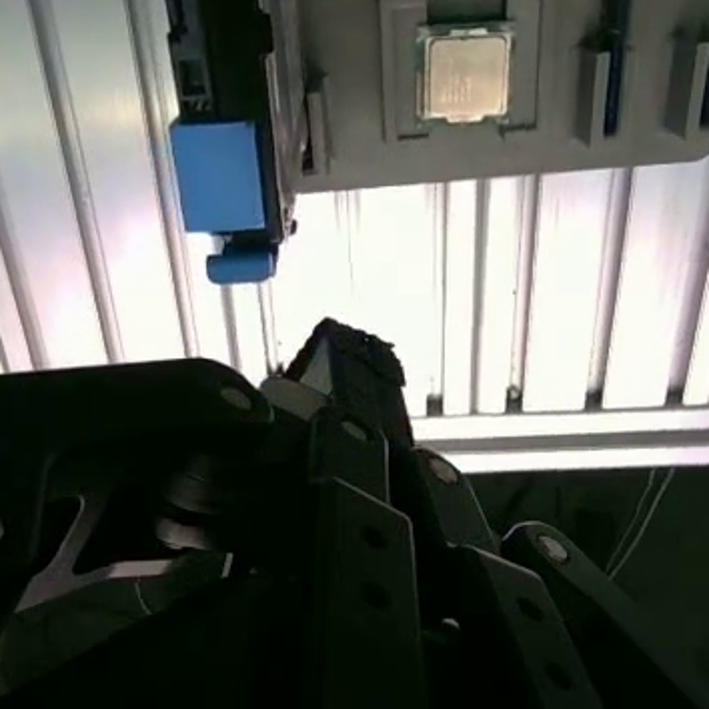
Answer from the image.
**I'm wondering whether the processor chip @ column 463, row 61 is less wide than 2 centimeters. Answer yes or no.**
No

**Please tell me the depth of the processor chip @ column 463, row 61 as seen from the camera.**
30.3 centimeters

